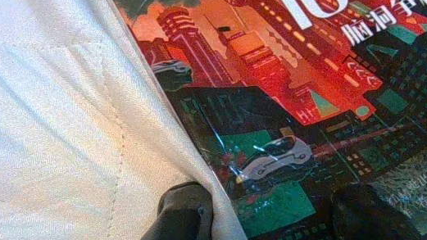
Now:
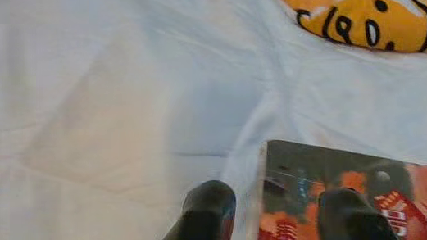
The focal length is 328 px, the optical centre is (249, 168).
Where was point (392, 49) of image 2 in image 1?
out of view
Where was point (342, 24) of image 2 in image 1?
out of view
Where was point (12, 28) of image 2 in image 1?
out of view
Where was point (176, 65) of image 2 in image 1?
out of view
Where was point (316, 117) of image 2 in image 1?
out of view
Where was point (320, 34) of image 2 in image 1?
out of view
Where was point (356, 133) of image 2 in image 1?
out of view
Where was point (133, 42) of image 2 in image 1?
out of view
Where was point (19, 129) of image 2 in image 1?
out of view
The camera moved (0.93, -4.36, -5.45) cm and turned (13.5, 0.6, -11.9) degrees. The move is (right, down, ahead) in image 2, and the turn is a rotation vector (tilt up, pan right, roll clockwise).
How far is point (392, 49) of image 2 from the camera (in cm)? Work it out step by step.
Same point in image 1: out of view, so can't triangulate
Estimated depth ≈ 30.6 cm
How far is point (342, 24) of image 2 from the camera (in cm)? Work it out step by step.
Same point in image 1: out of view, so can't triangulate
Estimated depth ≈ 30.2 cm
